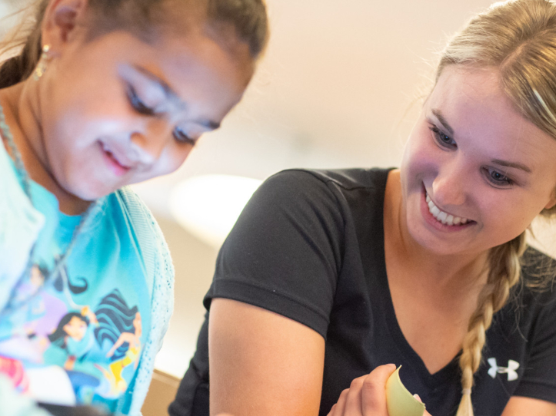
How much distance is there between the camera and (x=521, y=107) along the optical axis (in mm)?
916

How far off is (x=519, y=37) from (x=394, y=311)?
1.36 ft

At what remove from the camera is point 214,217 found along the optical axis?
3114mm

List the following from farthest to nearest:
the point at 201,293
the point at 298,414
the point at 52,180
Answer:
the point at 201,293
the point at 298,414
the point at 52,180

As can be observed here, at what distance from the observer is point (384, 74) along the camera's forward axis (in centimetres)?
244

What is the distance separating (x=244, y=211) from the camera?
989 millimetres

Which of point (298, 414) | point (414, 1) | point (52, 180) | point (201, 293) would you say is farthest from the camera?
point (201, 293)

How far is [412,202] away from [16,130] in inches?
21.9

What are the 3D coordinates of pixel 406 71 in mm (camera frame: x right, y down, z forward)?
(433, -463, 2403)

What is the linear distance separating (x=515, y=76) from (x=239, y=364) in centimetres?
51

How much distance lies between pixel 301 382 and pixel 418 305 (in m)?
0.26

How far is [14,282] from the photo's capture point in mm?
601

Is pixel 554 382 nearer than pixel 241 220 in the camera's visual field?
No

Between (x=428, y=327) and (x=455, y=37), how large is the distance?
1.41 feet

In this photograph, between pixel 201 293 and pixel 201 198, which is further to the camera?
pixel 201 293

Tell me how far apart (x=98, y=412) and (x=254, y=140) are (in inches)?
103

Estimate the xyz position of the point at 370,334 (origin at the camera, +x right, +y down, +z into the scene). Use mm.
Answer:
(123, 170, 968)

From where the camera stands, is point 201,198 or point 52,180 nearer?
point 52,180

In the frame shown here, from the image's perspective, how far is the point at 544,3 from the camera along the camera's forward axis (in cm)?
105

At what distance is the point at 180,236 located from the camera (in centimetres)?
427

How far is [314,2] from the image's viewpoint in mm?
2141

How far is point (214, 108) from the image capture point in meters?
0.67

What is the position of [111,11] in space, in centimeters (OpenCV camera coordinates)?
(-16, -19, 66)
